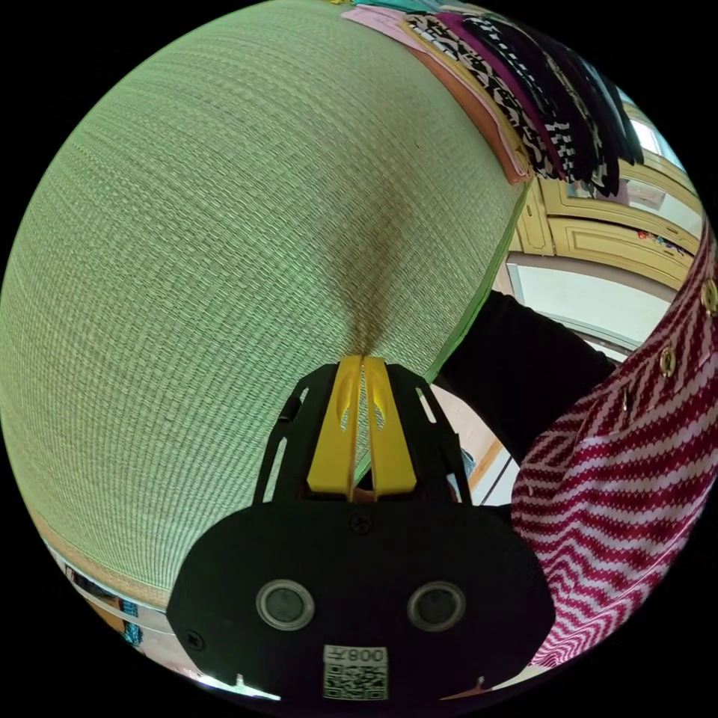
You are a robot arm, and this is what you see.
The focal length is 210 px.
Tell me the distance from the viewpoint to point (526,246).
Approximately 1.71 metres.

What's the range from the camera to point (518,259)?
1.91 metres.

